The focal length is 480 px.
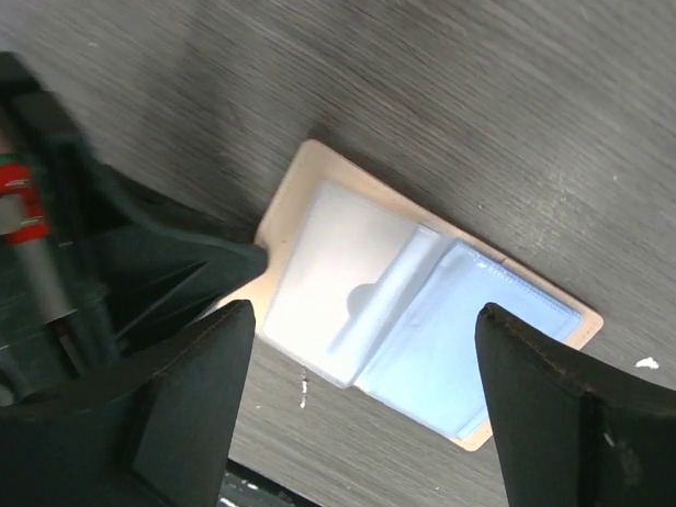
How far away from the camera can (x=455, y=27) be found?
0.178 m

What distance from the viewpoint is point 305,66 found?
19.4 cm

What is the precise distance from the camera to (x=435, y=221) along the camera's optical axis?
21.0cm

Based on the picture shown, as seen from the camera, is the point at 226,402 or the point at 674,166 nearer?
the point at 226,402

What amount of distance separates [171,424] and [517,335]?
77 millimetres

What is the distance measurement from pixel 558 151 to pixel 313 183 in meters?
0.105

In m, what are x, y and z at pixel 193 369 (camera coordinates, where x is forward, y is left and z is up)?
(0.102, 0.030, -0.025)

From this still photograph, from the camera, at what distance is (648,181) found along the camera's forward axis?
188mm

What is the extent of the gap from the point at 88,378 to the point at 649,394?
98 mm

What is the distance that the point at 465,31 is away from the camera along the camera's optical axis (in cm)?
17.8

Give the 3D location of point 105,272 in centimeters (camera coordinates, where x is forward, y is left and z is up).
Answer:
(15.7, 7.4, -0.6)

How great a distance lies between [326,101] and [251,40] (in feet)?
0.124

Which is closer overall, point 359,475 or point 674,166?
point 674,166

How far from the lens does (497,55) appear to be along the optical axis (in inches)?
7.07

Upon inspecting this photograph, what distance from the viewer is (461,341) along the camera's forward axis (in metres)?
0.231

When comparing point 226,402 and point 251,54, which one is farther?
point 251,54

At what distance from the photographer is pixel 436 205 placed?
0.207m
